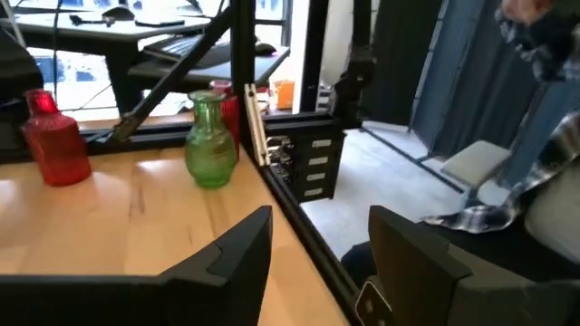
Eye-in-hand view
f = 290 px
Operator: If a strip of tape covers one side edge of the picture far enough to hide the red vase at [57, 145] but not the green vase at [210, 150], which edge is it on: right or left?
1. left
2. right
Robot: 1
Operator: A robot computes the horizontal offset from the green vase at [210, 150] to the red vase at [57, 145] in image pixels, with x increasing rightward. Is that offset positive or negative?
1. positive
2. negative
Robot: 2
